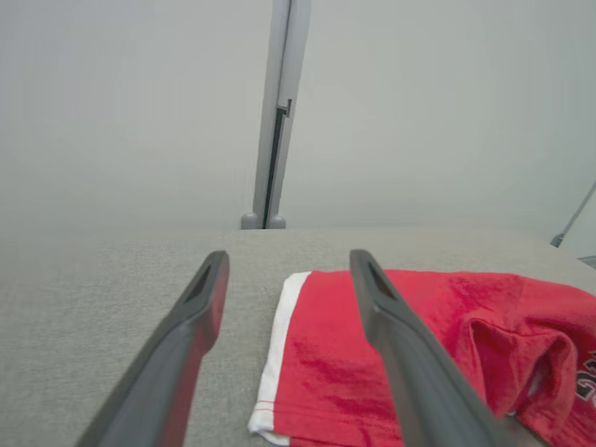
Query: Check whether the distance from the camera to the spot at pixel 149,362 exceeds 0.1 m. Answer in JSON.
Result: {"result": false}
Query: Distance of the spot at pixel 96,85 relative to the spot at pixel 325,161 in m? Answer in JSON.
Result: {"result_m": 0.462}
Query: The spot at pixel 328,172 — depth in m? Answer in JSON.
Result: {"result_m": 0.727}
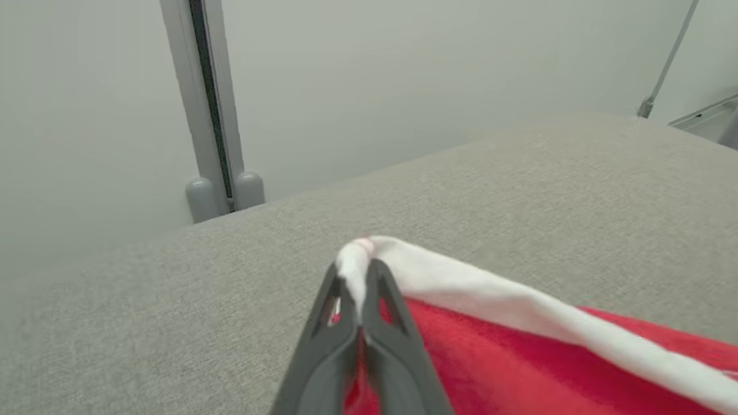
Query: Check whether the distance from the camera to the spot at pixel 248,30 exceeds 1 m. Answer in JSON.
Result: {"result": false}
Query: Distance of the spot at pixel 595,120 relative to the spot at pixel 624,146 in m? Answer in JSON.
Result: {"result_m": 0.093}
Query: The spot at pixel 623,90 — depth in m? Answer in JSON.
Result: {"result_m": 1.045}
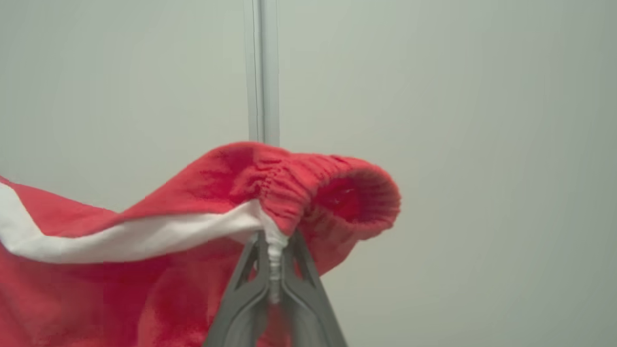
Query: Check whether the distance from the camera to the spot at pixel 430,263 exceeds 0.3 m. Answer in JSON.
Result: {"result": true}
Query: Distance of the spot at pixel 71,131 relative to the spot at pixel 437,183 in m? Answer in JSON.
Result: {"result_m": 0.814}
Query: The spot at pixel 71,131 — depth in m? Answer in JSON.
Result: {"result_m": 0.730}
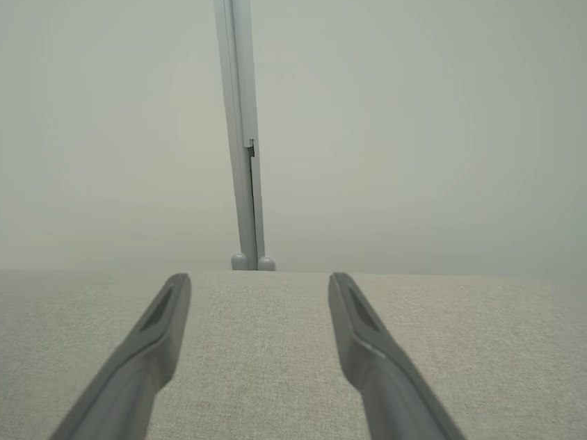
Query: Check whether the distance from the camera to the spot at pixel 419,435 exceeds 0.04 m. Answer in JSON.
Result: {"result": true}
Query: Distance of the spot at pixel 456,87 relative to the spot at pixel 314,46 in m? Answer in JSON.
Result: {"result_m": 0.247}
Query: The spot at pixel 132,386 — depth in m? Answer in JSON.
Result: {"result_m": 0.063}
